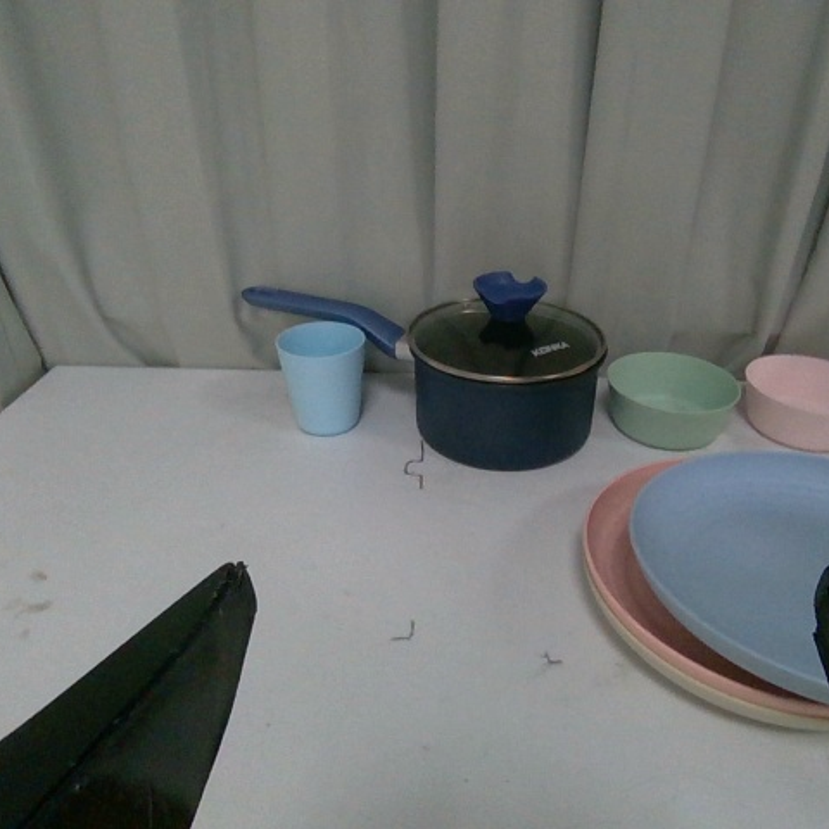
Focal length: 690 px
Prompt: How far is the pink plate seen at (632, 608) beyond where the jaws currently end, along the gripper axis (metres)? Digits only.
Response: 0.232

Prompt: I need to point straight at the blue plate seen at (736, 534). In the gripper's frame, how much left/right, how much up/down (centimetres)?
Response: 18.8 right, 24.0 down

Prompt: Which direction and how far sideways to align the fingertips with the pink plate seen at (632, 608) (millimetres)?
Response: 99 right

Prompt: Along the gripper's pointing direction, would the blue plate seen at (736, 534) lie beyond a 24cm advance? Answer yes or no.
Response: Yes

